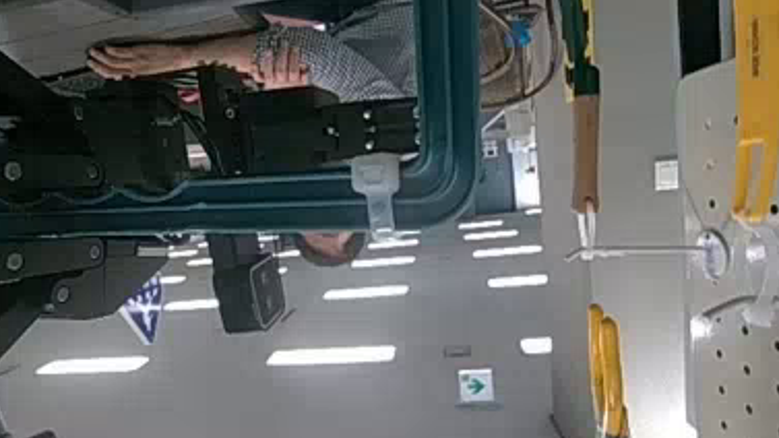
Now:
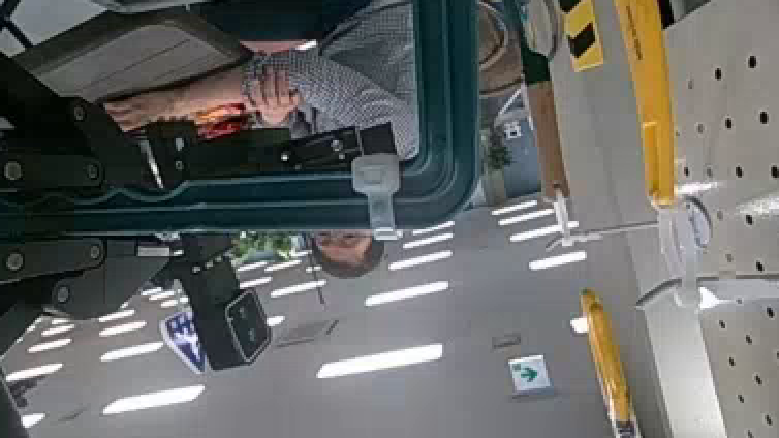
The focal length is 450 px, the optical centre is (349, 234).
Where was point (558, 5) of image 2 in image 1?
[562, 32]
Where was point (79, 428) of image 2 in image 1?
[8, 386]
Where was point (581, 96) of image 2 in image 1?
[567, 126]
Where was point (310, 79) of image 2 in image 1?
[323, 61]
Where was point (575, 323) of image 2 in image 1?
[524, 343]
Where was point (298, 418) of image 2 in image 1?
[242, 402]
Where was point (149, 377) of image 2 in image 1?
[92, 341]
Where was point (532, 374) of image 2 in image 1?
[478, 387]
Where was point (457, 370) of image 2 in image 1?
[408, 374]
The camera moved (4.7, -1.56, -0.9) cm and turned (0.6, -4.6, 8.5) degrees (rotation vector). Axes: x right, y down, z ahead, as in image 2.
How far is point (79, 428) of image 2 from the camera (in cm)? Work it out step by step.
Match in image 1: (8, 386)
Lens distortion: small
With the camera's turn undone = (8, 386) rotated by (-0.6, 4.6, -8.5) degrees = (85, 427)
Disparity in x = 85 - 79 = 6 px, too small to triangulate
Depth by eye ≈ 362.1 cm
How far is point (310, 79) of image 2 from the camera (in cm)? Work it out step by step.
Match in image 1: (323, 61)
Lens distortion: small
With the camera's turn undone = (323, 61) rotated by (-0.6, 4.6, -8.5) degrees = (334, 70)
Disparity in x = 334 - 310 = 24 px
Pixels from centre = 334 - 349 = -15 px
Depth = (focal length * move right - pixels from centre * move ahead) / disparity = (450 * 4.7 - (-15) * (-0.9)) / 24 = (2115 - 13.5) / 24 = 2101.5 / 24 = 87.6 cm
